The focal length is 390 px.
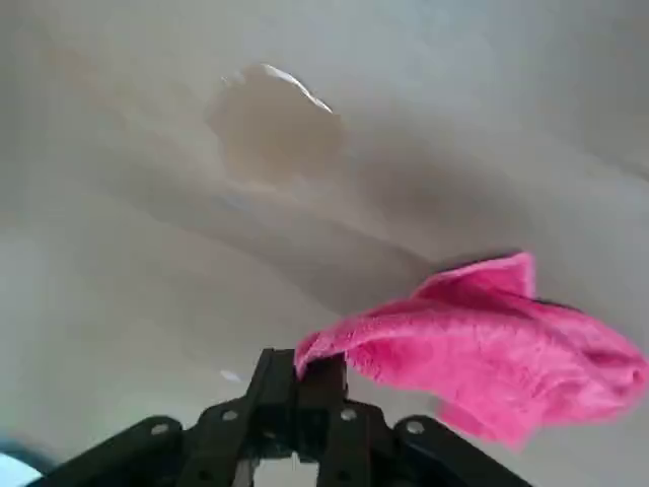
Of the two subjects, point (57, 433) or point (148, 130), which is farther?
point (57, 433)

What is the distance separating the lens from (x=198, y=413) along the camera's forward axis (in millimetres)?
391

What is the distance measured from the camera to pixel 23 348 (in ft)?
1.30

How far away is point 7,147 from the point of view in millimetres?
305

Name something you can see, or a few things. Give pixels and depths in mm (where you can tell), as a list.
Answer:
- rag [487, 340]
- spilled liquid [276, 122]: 263 mm

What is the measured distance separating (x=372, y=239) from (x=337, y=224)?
28mm

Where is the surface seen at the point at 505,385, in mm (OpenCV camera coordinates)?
(133, 103, 291)

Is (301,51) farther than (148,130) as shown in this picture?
No

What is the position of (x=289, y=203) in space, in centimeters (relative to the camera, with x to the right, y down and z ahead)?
(-2.8, -3.2, 28.5)

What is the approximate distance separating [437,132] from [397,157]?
30 millimetres

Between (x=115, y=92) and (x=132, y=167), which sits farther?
(x=132, y=167)

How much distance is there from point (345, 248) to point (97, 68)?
0.21m

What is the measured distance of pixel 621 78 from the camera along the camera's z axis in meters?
0.22

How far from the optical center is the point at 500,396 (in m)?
0.30

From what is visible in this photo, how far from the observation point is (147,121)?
277 mm

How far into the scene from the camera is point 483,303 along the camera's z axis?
28.0cm

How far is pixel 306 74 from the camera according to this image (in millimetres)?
248

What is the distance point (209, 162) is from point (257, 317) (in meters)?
0.13
